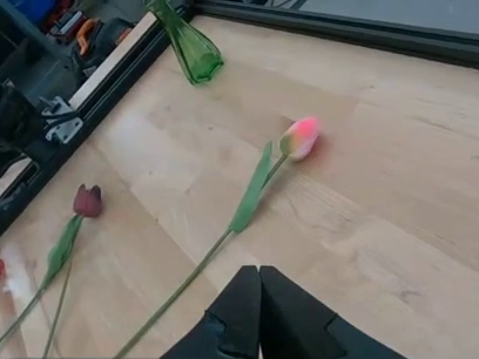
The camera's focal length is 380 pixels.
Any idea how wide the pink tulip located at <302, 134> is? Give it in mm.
29
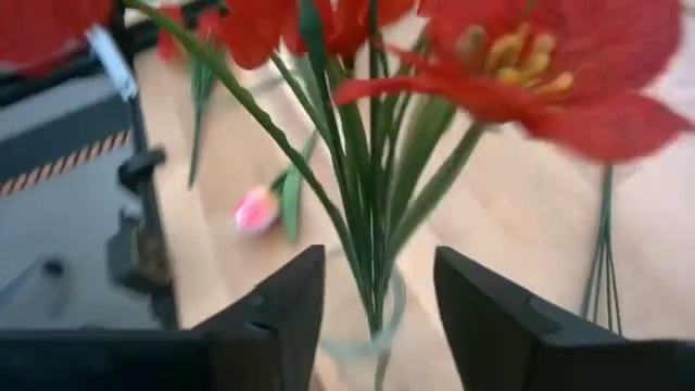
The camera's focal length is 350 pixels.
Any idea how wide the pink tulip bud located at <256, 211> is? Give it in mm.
34
